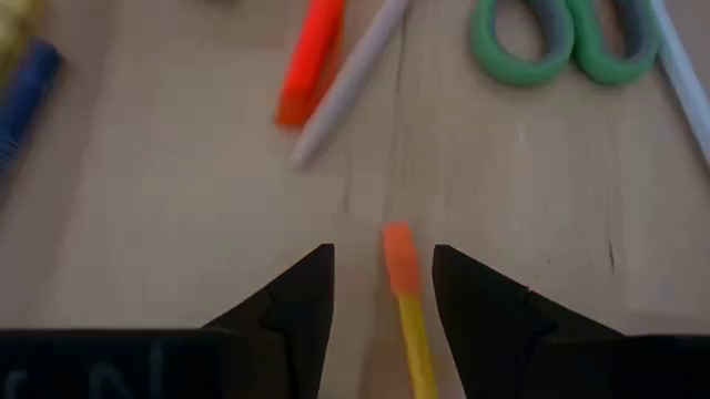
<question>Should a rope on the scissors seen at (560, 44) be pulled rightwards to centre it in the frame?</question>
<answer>no</answer>
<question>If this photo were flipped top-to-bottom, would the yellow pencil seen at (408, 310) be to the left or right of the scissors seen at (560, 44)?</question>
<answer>left</answer>
